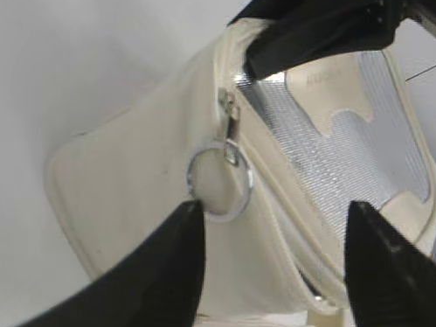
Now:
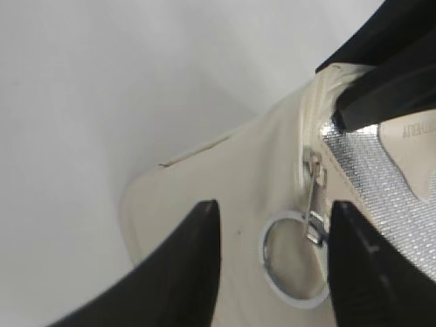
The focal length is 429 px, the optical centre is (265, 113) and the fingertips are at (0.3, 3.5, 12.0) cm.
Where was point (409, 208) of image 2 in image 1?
[313, 141]
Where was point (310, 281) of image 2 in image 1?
[230, 197]
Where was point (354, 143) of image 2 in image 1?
[264, 90]
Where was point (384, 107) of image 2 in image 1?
[288, 56]
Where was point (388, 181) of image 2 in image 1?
[294, 120]
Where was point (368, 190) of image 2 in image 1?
[277, 126]
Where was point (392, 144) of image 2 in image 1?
[298, 91]
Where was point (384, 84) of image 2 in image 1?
[287, 33]
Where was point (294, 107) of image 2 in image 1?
[209, 56]
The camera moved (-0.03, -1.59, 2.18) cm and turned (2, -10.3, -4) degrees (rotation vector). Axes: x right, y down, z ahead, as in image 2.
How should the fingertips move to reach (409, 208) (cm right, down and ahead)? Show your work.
In image 1: (313, 141)
Lens distortion: small
Without the rotation = (313, 141) rotated by (-2, 10.3, 4) degrees = (391, 164)
Shift in y = 164 − 208 = -44 px
Pixels from centre = 164 − 113 = 51 px
Depth = (focal length × move down − pixels from centre × move ahead) / shift = (429 × (-1.59) − 51 × 2.18) / (-44) = (-682.11 − 111.18) / (-44) = -793.29 / (-44) = 18.0 cm
Right of the camera = (x − centre x) × depth / focal length = (409 − 265) × 18.0 / 429 = 6.0 cm
Down from the camera = (y − centre y) × depth / focal length = (208 − 113) × 18.0 / 429 = 4.0 cm
Offset = (right, down, depth) − fingertips = (6.0, 4.0, 18.0) − (0.3, 3.5, 12.0) = (5.7, 0.5, 6.0) cm
Between the fingers? no
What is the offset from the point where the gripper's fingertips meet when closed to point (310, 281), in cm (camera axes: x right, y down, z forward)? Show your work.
In image 1: (230, 197)
Lens distortion: small
Without the rotation = (230, 197) rotated by (-2, 10.3, 4) degrees = (301, 213)
Shift in y = 213 − 281 = -68 px
Pixels from centre = 213 − 113 = 100 px
Depth = (focal length × move down − pixels from centre × move ahead) / shift = (429 × (-1.59) − 100 × 2.18) / (-68) = (-682.11 − 218) / (-68) = -900.11 / (-68) = 13.2 cm
Right of the camera = (x − centre x) × depth / focal length = (310 − 265) × 13.2 / 429 = 1.4 cm
Down from the camera = (y − centre y) × depth / focal length = (281 − 113) × 13.2 / 429 = 5.2 cm
Offset = (right, down, depth) − fingertips = (1.4, 5.2, 13.2) − (0.3, 3.5, 12.0) = (1.1, 1.7, 1.2) cm
Between the fingers? no
